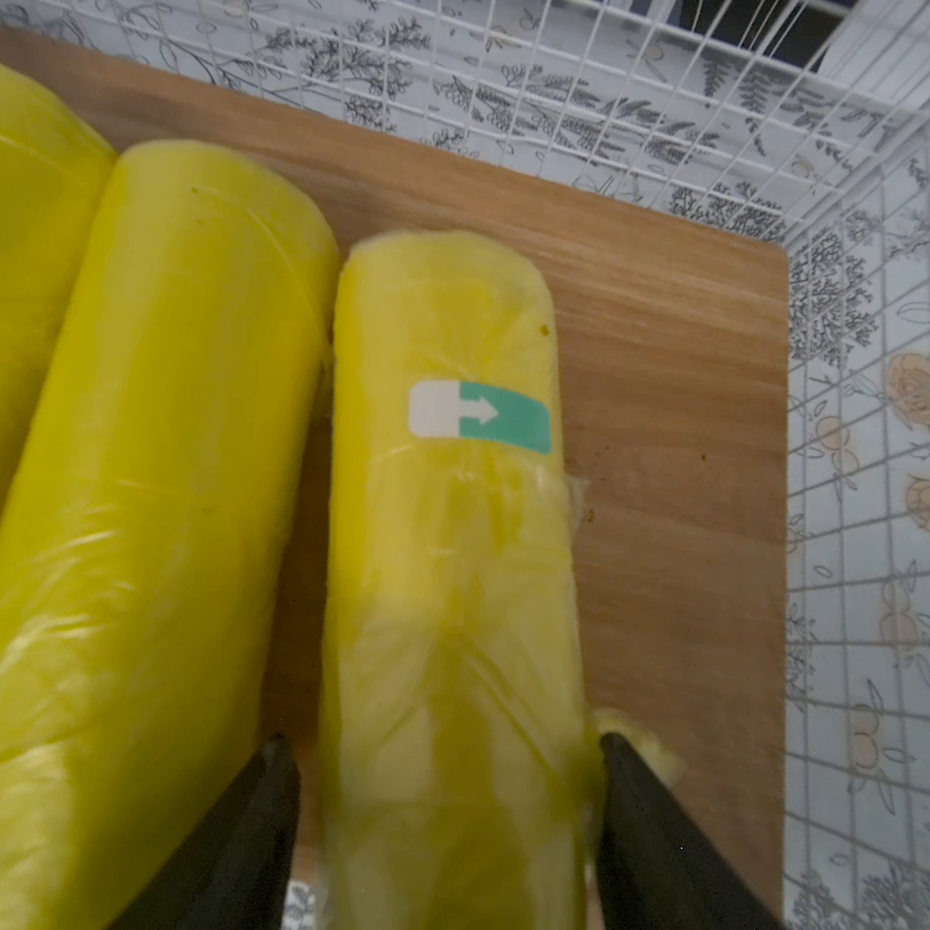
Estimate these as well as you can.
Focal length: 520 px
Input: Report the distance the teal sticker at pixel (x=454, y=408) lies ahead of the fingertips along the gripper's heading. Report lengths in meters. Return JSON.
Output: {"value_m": 0.023}
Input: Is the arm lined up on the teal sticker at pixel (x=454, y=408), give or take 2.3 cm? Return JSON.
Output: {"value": false}
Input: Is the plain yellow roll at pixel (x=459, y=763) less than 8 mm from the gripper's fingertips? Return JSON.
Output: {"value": false}
